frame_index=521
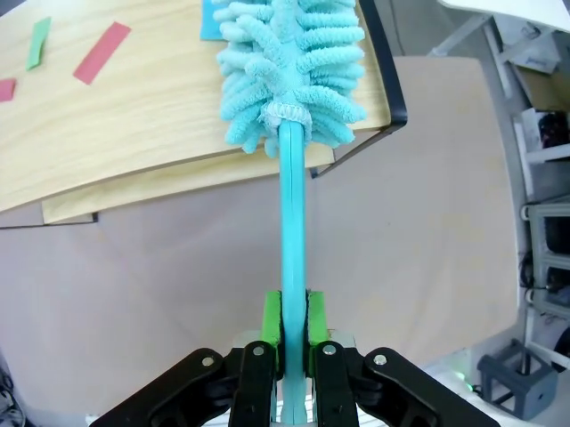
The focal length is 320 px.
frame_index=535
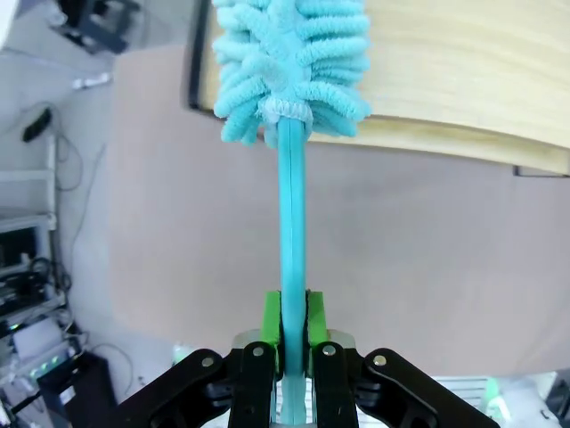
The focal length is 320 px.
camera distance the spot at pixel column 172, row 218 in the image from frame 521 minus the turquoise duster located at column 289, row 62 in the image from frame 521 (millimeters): 402
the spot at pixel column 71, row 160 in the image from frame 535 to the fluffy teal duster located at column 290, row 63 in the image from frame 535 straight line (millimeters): 2003
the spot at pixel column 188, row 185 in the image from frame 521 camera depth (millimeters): 366
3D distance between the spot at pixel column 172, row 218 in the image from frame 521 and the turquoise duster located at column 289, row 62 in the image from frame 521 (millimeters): 452
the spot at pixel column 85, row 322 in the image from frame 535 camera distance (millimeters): 1719
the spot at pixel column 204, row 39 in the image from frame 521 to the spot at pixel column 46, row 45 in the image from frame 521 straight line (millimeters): 139
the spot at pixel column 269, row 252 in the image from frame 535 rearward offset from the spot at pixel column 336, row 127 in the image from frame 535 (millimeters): 421
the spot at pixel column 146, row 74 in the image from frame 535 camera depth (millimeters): 557
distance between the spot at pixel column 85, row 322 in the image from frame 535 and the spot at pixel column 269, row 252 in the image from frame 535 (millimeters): 1819
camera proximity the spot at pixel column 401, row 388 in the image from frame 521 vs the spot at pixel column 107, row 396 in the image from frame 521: spot at pixel column 401, row 388 in the image from frame 521
